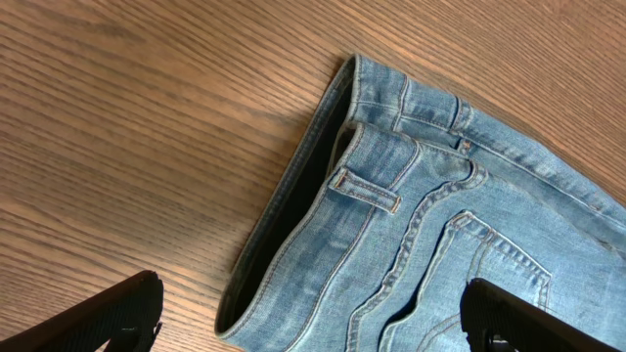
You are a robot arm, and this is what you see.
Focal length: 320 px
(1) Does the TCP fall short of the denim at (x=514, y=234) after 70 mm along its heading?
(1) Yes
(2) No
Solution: 1
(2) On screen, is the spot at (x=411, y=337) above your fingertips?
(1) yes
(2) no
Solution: 2
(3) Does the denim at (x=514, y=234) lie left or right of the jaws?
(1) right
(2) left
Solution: 1
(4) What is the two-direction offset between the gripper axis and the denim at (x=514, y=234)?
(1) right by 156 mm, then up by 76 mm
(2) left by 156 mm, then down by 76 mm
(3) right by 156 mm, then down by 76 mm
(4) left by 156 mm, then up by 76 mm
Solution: 3
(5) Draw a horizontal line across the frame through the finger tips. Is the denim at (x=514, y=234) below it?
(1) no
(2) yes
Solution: 1
